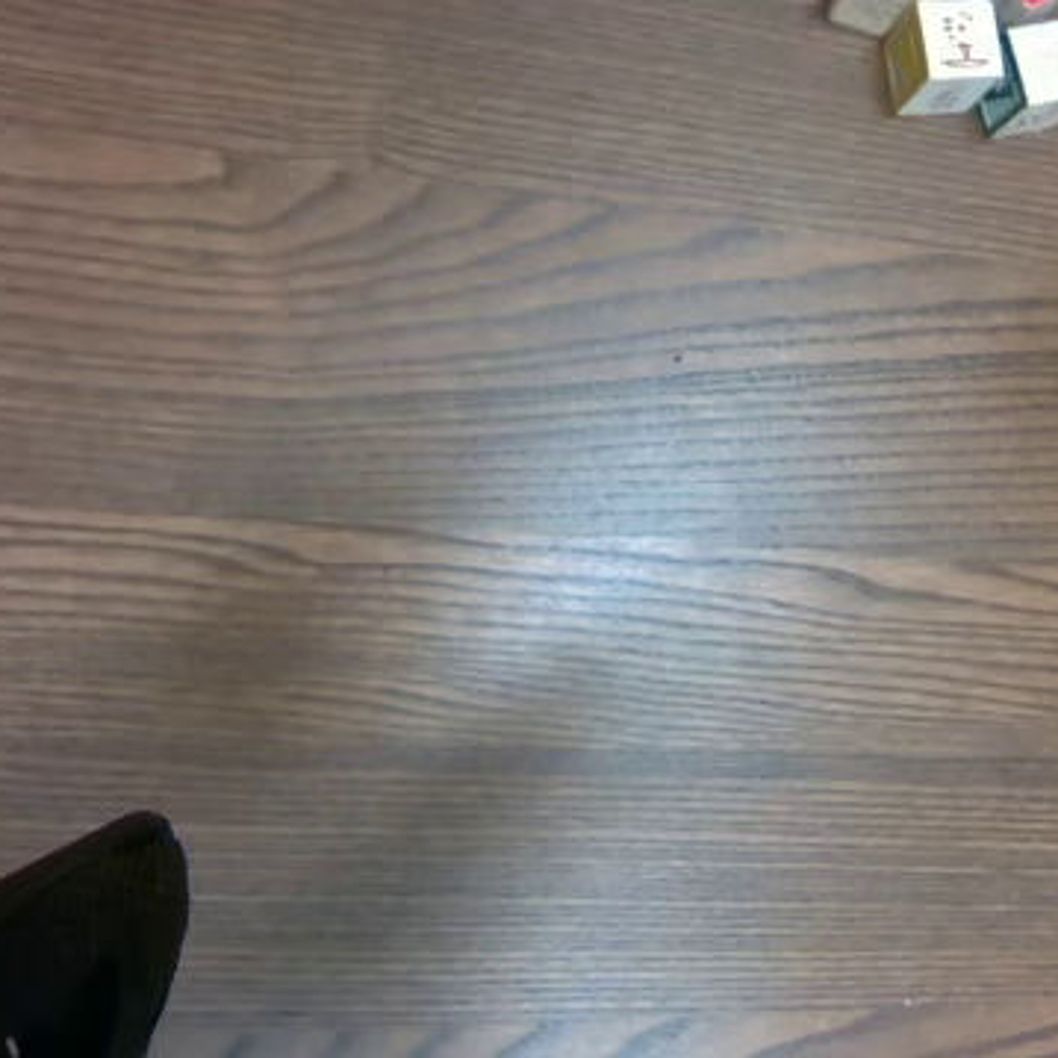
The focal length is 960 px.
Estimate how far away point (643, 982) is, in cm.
32.7
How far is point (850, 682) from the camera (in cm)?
35.0
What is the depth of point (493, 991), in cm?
31.6
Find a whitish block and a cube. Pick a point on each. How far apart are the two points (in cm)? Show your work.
Whitish block: at (944, 39), depth ≈ 34.2 cm
Cube: at (1050, 83), depth ≈ 35.1 cm
Offset in the image plane ≈ 4.3 cm
Depth offset = 35.1 - 34.2 = 0.9 cm
Straight-line distance = √(offset in the image plane² + depth offset²) = √(4.3² + 0.9²) = 4.4 cm
